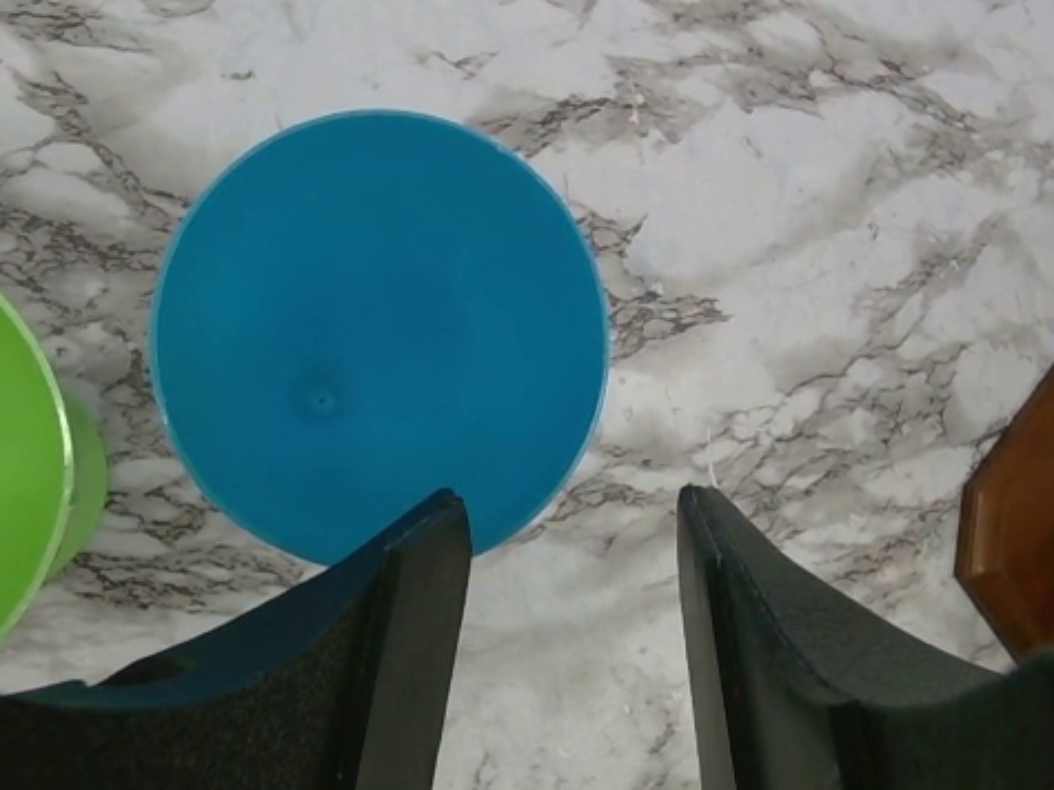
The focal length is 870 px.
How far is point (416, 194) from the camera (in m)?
0.181
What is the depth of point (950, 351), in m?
0.451
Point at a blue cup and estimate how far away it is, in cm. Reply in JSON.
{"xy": [380, 329], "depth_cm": 20.7}
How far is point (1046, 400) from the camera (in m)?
0.466
